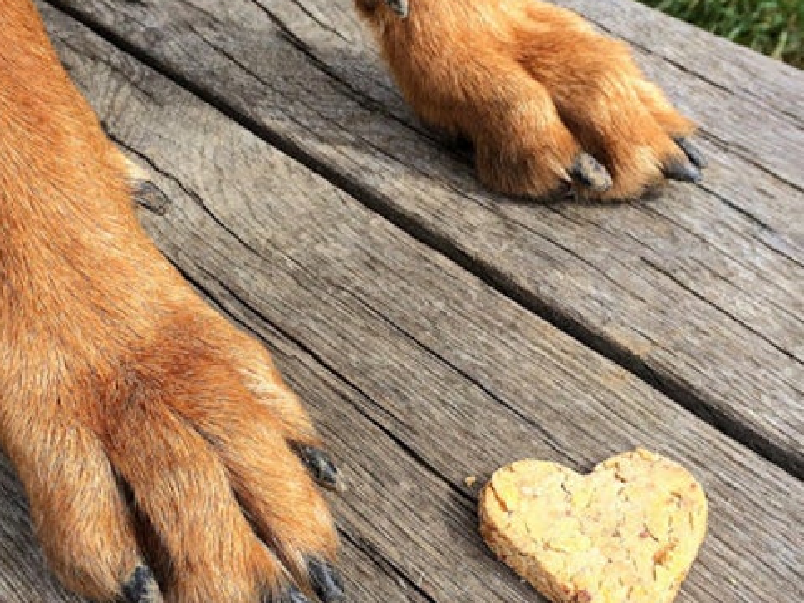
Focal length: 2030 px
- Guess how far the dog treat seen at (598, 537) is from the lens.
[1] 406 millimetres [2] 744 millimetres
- 1
